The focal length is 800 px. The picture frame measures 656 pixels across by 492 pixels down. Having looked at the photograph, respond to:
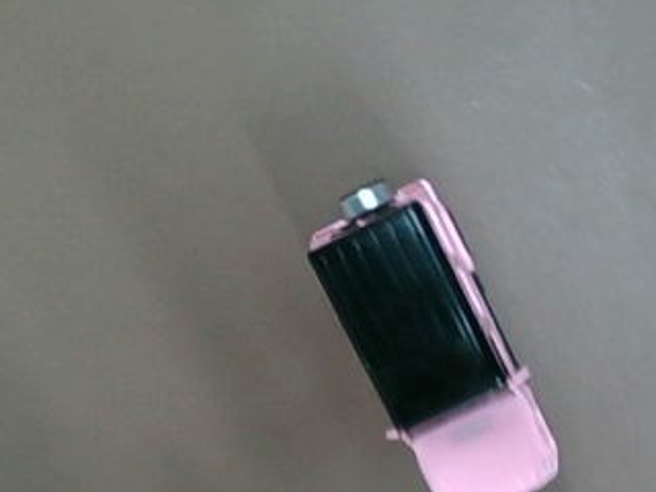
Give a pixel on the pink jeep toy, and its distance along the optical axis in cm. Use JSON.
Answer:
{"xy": [433, 355], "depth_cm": 25.6}

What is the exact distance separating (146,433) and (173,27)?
161 mm

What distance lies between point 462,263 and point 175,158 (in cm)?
11.9

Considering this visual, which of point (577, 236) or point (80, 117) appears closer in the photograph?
point (577, 236)

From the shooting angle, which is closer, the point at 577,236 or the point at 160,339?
the point at 577,236

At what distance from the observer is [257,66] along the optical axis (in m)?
0.318

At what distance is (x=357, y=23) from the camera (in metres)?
0.311

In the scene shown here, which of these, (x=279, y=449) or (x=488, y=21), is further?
(x=279, y=449)

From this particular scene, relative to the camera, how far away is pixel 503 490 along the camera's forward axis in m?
0.271

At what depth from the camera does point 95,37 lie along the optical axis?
0.328 metres

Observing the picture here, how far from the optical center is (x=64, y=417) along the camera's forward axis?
340 millimetres

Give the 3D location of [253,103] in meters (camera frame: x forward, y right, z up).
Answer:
(0.319, -0.027, 0.054)

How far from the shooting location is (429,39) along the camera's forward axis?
30.6cm

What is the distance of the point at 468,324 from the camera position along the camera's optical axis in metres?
0.253

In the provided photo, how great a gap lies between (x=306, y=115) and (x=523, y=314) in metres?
0.114

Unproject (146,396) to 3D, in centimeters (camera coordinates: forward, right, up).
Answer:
(33.4, -7.4, -6.2)

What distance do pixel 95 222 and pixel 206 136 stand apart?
5.7cm

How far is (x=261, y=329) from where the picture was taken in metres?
0.324
